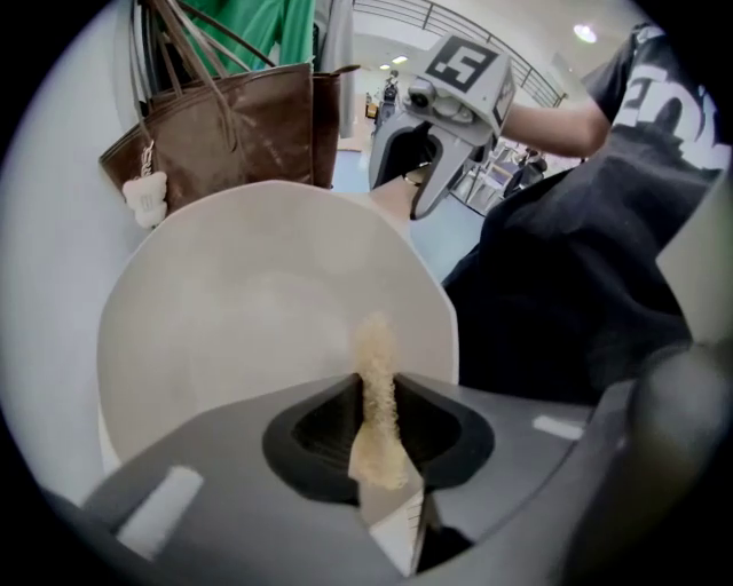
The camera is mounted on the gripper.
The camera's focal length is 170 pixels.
Hey, which is nearer the camera, the surface at x=330, y=354 or the surface at x=483, y=239?
Answer: the surface at x=330, y=354
Please tell me the depth of the surface at x=332, y=218 as seen from the camera. (in cm)
Answer: 17.6 centimetres
The surface at x=332, y=218 from the surface at x=315, y=228, distance? (in cm)
Answer: 2.3 centimetres
How much distance separates the camera from the surface at x=383, y=204? (in cm)
Answer: 16.7 centimetres
Need depth of the surface at x=286, y=196 from the camera. (in cm)
Answer: 16.3 centimetres
What distance is the surface at x=315, y=228 from the camera at? (in cm)
Answer: 18.3 centimetres
Let me know the depth of the surface at x=383, y=134. (in cm)
Answer: 15.8 centimetres
